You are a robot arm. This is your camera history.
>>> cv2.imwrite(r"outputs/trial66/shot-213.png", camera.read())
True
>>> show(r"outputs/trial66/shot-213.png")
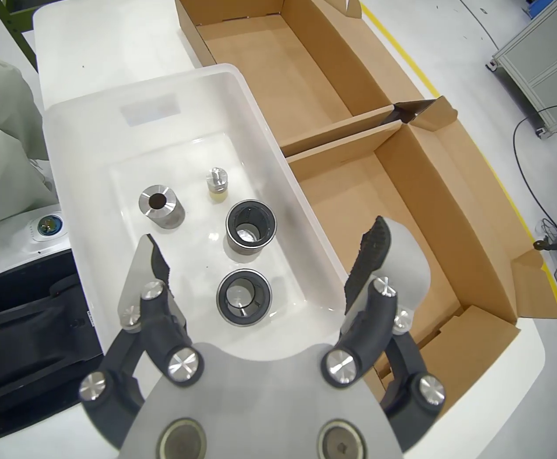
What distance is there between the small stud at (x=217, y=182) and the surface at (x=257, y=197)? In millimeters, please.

67 mm.

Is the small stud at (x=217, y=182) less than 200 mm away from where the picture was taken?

No.

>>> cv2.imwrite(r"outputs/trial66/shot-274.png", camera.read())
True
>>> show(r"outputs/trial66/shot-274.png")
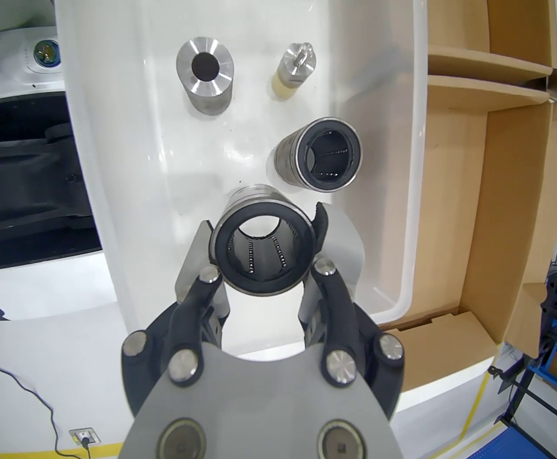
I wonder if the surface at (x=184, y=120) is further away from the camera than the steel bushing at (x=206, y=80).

Yes.

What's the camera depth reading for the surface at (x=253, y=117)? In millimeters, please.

195 mm.

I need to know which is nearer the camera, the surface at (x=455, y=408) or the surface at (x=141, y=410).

The surface at (x=141, y=410).

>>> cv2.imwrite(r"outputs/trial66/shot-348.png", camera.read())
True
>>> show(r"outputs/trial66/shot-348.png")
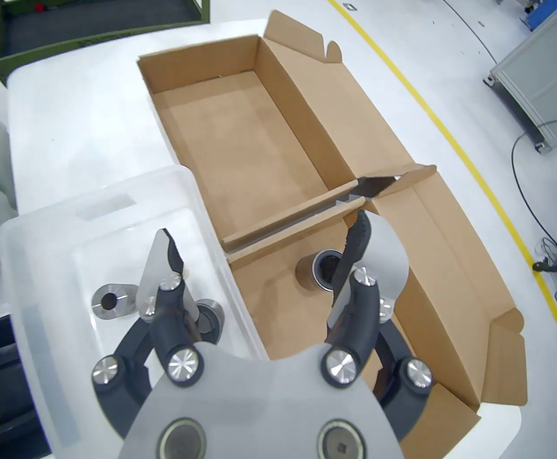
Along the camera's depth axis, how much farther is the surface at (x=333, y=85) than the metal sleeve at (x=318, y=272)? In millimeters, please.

183 mm.

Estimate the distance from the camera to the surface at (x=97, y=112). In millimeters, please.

325 mm.

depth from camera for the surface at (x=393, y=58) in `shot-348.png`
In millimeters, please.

1585 mm.

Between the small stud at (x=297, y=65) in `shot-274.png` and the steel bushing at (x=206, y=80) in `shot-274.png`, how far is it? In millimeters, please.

67 mm.

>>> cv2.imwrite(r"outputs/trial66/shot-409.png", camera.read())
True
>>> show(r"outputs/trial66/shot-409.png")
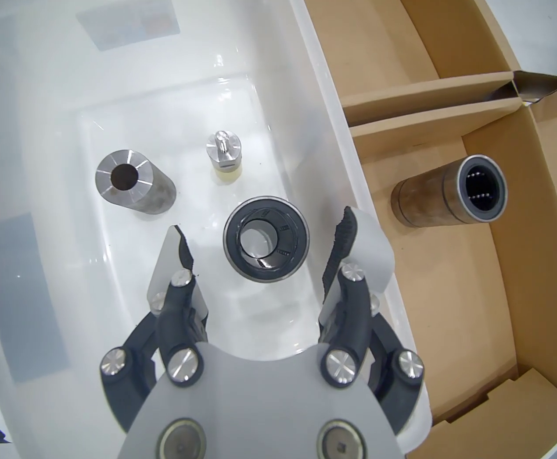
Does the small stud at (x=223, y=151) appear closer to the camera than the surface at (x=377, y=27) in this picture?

Yes.

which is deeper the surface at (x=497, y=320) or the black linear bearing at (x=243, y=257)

The surface at (x=497, y=320).

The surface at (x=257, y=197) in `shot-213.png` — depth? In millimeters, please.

293 mm.

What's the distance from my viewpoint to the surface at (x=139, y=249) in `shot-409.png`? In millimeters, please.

180 mm.

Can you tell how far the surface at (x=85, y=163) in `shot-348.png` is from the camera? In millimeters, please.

301 mm.

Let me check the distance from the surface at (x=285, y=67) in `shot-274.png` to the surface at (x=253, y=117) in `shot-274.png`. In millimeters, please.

57 mm.

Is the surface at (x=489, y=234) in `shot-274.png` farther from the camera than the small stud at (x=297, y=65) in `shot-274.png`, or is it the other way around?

The surface at (x=489, y=234) in `shot-274.png`.

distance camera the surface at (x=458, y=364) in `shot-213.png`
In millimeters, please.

249 mm.

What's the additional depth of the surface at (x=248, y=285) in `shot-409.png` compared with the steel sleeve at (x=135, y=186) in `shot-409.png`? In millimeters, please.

60 mm.

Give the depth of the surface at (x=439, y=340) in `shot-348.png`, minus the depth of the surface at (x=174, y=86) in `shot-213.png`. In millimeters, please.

74 mm.

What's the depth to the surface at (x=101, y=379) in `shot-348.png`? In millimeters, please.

64 mm.

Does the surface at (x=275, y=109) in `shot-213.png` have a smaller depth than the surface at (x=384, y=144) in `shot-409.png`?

No.

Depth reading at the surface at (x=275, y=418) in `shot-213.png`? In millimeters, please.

50 mm.

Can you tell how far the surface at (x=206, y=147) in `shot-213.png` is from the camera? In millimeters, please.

297 mm.

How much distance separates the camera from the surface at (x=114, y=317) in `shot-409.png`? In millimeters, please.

173 mm.

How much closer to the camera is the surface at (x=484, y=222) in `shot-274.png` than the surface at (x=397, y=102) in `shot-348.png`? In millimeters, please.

1137 mm.

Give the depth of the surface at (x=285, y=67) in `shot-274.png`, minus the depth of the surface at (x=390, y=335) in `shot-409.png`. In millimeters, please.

66 mm.

